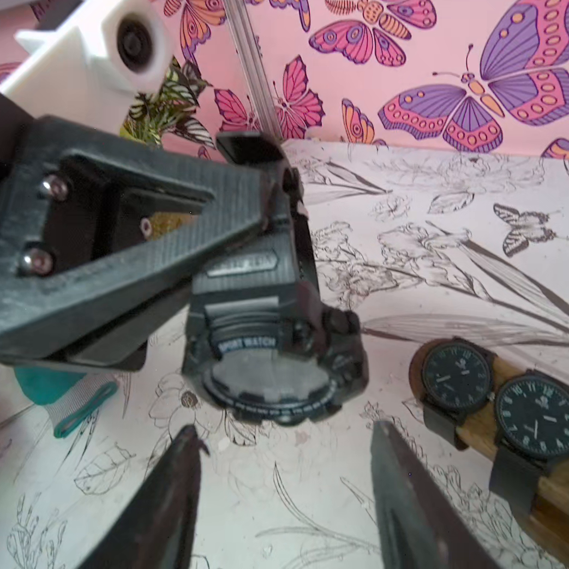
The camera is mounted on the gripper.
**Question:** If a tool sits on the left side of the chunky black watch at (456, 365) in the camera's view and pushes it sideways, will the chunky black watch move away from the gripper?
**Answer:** Yes.

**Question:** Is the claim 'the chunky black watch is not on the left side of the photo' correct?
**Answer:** Yes.

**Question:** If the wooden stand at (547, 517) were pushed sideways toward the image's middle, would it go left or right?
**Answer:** Left.

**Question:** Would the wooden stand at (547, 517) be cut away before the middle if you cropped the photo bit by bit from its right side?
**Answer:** Yes.

